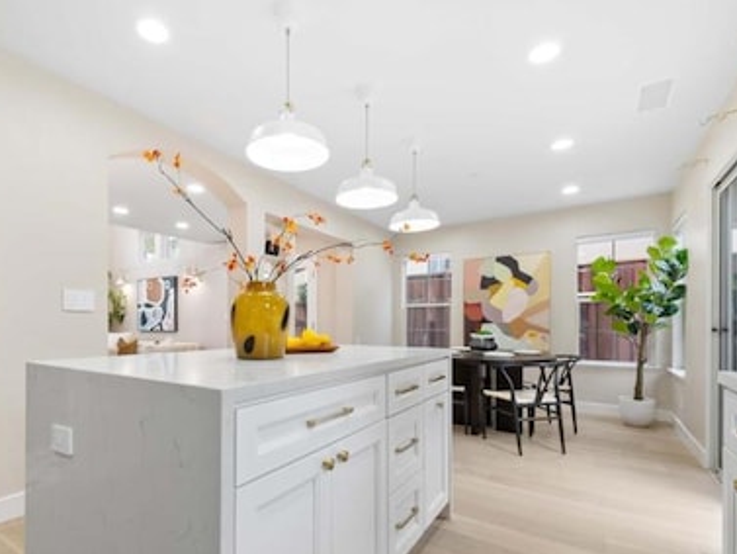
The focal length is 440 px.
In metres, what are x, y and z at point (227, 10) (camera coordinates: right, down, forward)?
(-0.71, -1.27, 2.20)

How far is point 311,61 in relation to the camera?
2661mm

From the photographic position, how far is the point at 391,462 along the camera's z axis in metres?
1.61

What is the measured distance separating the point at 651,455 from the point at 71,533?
423cm

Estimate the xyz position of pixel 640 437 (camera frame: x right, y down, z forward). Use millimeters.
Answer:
(2571, 1583, 4391)

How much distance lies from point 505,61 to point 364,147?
146 centimetres

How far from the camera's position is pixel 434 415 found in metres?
2.12

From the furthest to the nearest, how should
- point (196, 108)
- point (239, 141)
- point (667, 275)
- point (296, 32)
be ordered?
point (667, 275) > point (239, 141) > point (196, 108) > point (296, 32)

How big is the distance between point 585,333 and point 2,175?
20.2 ft

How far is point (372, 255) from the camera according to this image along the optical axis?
663 cm

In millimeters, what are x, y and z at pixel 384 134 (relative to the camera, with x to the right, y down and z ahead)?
(84, -1118, 3695)

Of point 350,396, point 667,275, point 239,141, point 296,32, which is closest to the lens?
point 350,396

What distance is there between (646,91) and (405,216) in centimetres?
168

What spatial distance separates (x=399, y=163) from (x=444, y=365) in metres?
2.60

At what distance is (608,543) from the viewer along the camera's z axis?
2.19 m

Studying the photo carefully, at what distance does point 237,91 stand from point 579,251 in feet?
15.8

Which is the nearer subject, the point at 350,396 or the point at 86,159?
the point at 350,396

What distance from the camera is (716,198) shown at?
3.75 meters

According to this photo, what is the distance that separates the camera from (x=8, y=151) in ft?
7.40

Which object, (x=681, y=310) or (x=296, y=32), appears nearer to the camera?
(x=296, y=32)

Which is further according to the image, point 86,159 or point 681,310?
point 681,310

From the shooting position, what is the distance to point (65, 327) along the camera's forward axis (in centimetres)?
244

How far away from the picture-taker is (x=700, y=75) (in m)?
3.04
